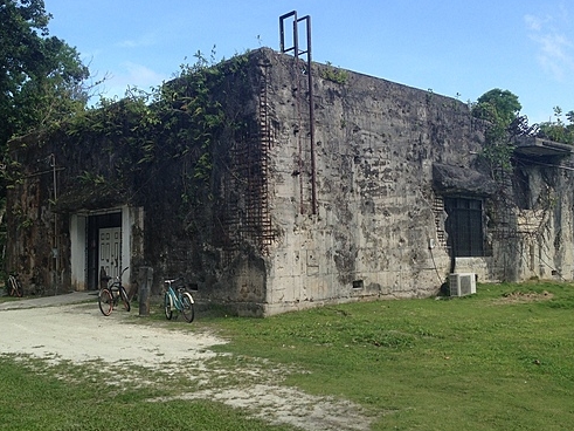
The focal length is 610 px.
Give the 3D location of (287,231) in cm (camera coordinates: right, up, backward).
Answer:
(0, -31, -1201)

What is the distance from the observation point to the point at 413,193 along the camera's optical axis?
14.9 meters

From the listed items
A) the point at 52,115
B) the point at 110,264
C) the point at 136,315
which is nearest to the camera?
the point at 136,315

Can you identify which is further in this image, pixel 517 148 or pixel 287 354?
pixel 517 148

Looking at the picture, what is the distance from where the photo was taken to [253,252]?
11.7 m

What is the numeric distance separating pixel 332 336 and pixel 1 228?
24.3 meters

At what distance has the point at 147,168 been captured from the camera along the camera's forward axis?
46.1 feet

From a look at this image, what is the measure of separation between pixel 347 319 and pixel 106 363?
4.86 meters

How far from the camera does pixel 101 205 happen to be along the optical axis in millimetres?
15156

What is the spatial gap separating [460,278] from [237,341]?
24.9 ft

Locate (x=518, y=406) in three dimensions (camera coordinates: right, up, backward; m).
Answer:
(2.02, -1.67, -5.43)

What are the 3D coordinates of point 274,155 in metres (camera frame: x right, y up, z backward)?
(-0.25, 1.18, -12.00)

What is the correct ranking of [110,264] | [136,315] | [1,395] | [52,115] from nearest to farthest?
[1,395] < [136,315] < [110,264] < [52,115]

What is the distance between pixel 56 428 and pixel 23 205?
1535cm

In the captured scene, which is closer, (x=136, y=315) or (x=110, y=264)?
(x=136, y=315)

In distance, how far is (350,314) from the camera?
459 inches

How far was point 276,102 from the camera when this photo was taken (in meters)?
12.2

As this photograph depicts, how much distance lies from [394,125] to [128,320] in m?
7.58

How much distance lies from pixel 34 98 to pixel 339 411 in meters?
24.4

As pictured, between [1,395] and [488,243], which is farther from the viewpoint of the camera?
[488,243]

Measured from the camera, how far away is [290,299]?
39.1ft

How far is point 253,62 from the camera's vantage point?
12.2 m

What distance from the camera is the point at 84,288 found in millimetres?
16770
